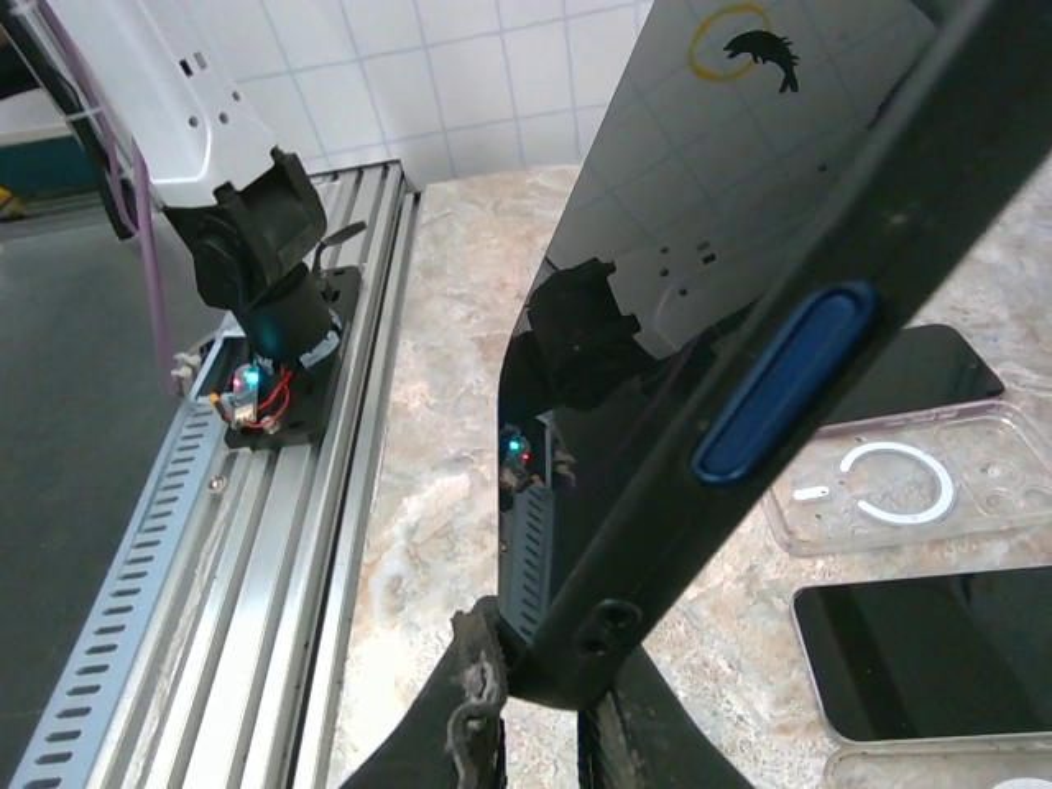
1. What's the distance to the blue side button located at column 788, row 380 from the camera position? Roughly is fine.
Approximately 5 centimetres
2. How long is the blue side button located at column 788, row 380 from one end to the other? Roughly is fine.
Approximately 2 centimetres
